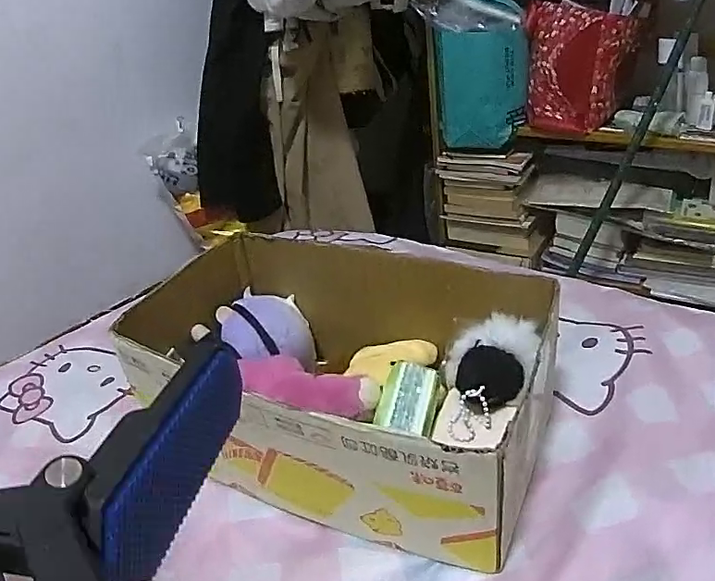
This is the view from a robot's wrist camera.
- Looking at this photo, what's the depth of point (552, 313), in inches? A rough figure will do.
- I'd say 12 in.
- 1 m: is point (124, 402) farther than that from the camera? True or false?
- false
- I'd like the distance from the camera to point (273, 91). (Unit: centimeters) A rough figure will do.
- I'd say 115 cm.
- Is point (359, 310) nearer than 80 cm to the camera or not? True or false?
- true
